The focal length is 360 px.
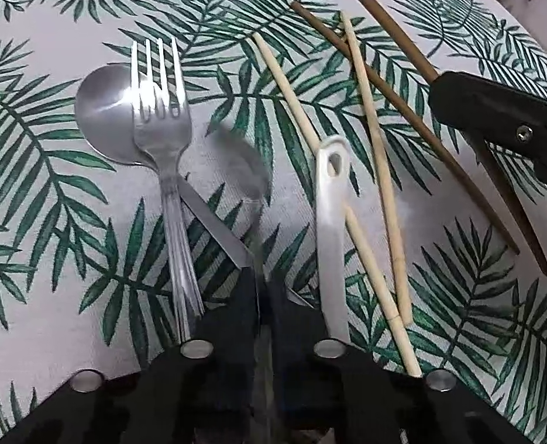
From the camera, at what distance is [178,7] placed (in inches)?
7.66

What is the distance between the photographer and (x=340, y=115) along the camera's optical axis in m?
0.179

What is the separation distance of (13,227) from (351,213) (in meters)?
0.149

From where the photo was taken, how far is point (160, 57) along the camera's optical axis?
0.551 ft

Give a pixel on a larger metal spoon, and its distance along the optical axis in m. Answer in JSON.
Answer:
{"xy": [103, 114], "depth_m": 0.145}

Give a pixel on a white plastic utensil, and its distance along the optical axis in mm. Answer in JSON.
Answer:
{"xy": [330, 212], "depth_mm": 153}

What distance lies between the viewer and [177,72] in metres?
0.166

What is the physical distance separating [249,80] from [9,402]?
0.189 meters

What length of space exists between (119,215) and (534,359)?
0.701 feet

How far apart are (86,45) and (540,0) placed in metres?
1.854

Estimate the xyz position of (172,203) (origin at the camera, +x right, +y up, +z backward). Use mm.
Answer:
(-40, 7, -140)

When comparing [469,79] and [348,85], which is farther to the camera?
[348,85]

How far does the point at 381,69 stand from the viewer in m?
0.201

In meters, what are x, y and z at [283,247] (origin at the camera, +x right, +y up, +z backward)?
(0.004, -0.010, -0.145)

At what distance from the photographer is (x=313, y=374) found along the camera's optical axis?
7.8cm

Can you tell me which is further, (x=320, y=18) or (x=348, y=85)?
(x=320, y=18)

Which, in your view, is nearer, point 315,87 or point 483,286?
point 483,286

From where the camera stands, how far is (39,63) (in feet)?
0.526

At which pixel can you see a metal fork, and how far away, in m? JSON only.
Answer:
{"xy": [162, 119], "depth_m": 0.152}

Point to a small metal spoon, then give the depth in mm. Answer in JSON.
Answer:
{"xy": [246, 161], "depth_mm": 158}

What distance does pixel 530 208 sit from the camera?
18.0 cm
